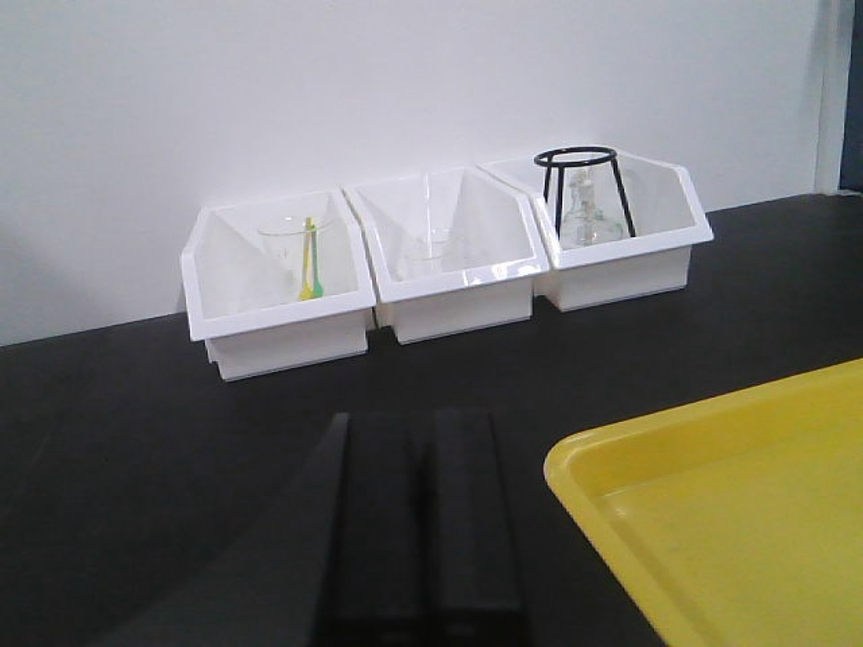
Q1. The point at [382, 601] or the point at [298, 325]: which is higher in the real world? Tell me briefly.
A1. It's the point at [382, 601].

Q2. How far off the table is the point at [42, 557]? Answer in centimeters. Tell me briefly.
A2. It's 0.0 cm up.

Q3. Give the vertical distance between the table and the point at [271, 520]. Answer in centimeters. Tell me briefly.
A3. Its height is 21.0 cm.

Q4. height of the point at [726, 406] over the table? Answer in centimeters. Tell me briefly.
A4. Its height is 3.2 cm.

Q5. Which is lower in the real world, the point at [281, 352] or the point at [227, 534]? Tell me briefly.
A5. The point at [227, 534] is lower.

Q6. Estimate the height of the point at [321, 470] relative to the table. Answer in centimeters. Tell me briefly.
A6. Its height is 20.9 cm.

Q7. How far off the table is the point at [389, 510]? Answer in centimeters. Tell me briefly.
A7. It's 20.7 cm up.

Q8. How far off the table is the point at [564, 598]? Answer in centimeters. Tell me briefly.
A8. It's 20.5 cm up.

